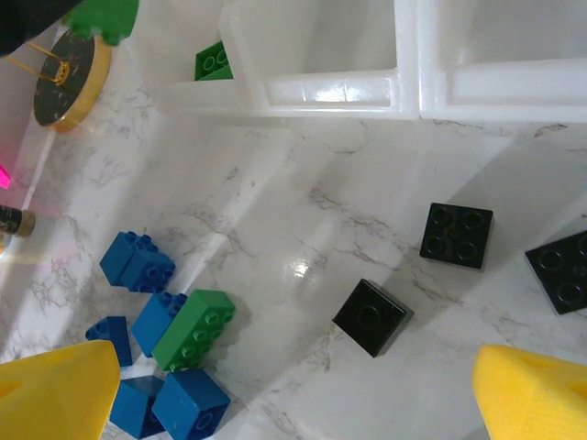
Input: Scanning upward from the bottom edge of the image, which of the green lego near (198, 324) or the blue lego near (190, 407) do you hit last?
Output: the green lego
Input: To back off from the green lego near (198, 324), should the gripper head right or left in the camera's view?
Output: right
